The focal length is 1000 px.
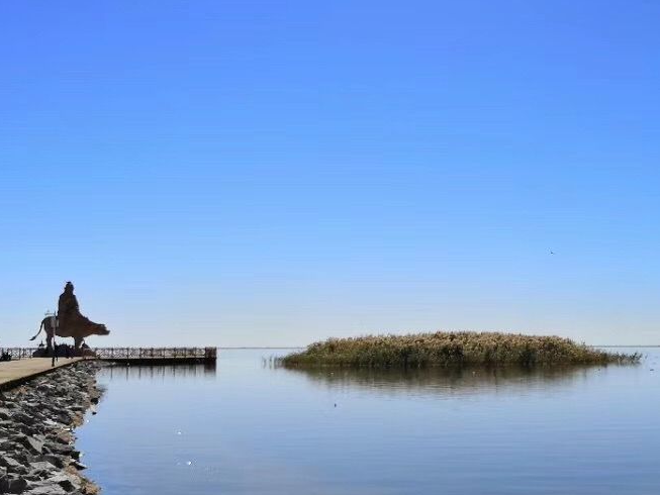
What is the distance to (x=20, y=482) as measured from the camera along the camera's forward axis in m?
17.0

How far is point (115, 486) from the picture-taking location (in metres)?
22.9

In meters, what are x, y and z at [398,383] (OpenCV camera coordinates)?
(4.40, 8.46, 62.75)

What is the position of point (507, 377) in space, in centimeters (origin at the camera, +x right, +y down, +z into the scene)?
(1220, 890, 6787)

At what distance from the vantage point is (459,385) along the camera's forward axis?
193ft

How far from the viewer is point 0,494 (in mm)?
16320

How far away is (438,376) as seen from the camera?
2795 inches

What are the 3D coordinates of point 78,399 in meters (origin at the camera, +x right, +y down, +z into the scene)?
(-10.84, 6.66, 46.34)

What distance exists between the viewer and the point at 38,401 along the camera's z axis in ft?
128

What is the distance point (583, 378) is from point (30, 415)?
42.4 meters

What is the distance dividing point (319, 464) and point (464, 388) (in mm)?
31226

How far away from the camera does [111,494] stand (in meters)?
21.8

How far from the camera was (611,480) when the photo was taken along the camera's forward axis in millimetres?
21471

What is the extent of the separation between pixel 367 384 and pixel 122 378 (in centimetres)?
2350

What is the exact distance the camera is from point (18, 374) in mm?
50473
